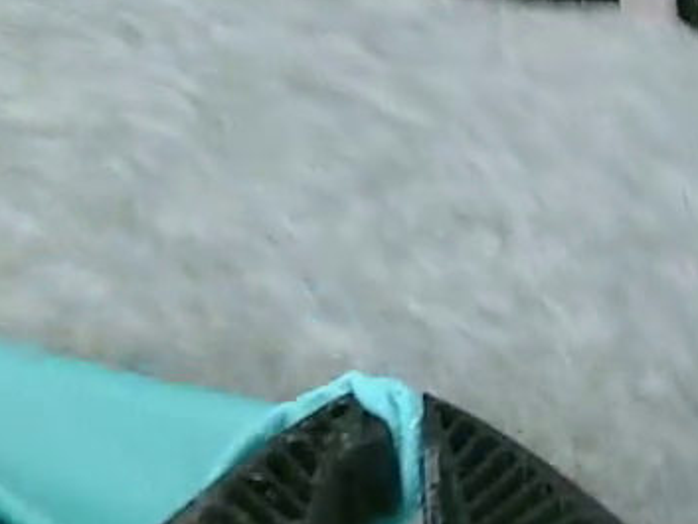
How do pixel (432,374) and pixel (572,109) compare, which is closer to the camera?
Answer:
Pixel (432,374) is in front.
Quick check: how far is pixel (78,194) from pixel (493,263)? Roughly is fine.
Answer:
9 centimeters
Pixel (78,194) is how far from the camera? Roughly is fine.
Answer:
Its depth is about 19 centimeters.
What distance is pixel (392,30) from the camera at? Roughly is fine.
Answer:
22 centimeters.
In this picture, how far from the camera is pixel (40,32)? Roughly is fine.
Answer:
That's 21 centimeters.
What's the camera's distance to pixel (147,180)? Roughly is fine.
Answer:
Depth: 19 centimeters.
What's the distance from my viewpoint to pixel (493,263)? Roughly is fine.
Answer:
I'd estimate 19 centimeters.
